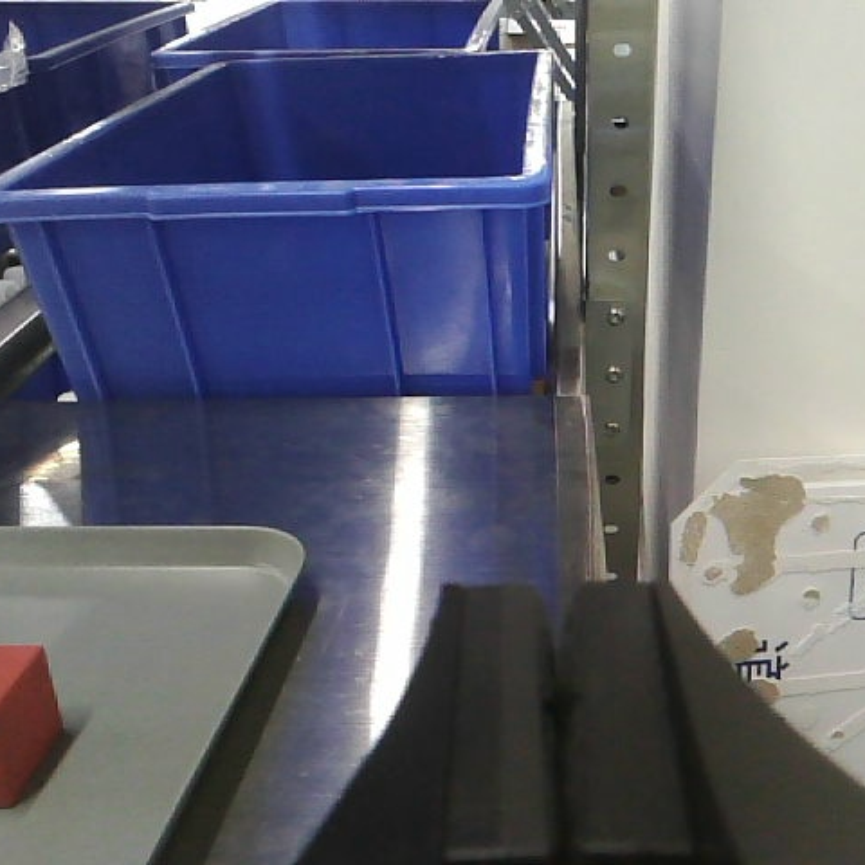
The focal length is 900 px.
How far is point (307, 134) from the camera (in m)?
0.962
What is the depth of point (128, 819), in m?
0.271
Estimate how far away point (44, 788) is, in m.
0.282
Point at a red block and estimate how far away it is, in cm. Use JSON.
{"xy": [18, 698], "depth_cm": 27.8}
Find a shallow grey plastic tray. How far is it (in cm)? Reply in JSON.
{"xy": [154, 620], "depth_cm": 36.3}
